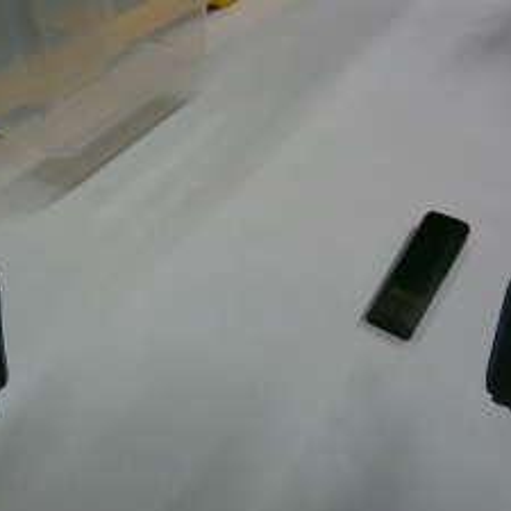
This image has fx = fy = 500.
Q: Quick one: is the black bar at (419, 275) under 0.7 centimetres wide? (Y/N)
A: N
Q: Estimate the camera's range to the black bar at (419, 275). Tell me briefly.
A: Roughly 17.9 centimetres from the viewpoint.
